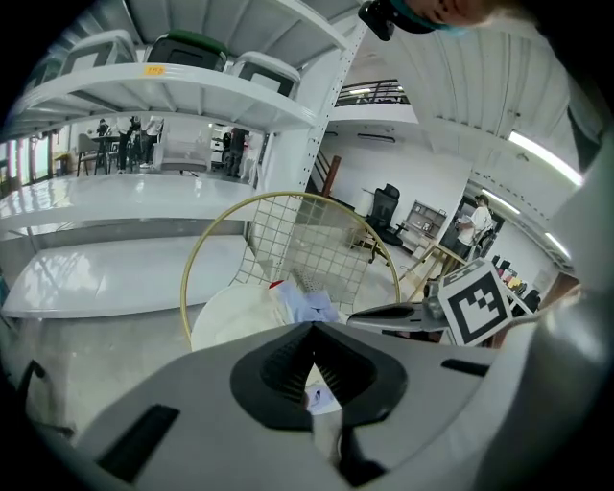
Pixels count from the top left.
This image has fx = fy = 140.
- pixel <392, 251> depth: 111.2 in.
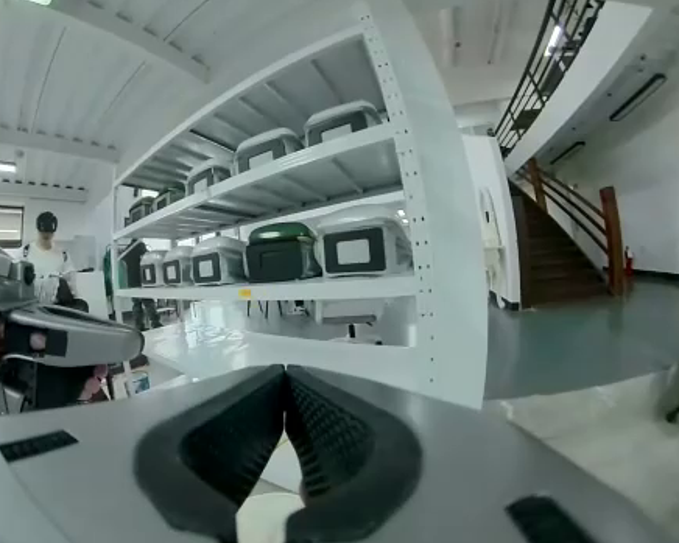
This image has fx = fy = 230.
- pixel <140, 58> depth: 40.8 in.
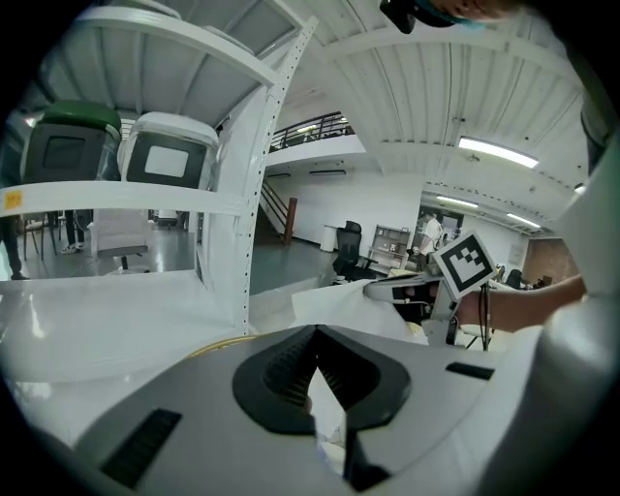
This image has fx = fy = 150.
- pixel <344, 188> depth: 158.0 in.
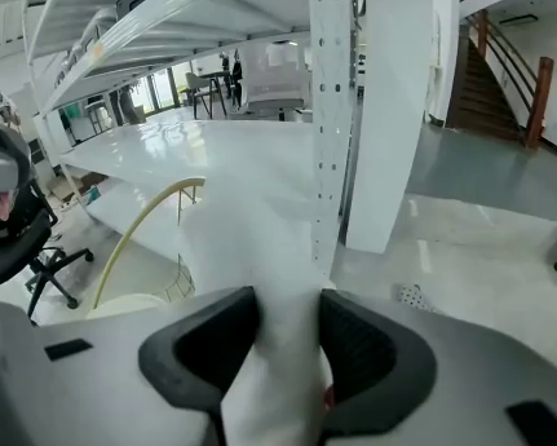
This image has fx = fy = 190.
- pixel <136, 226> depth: 14.2 in.
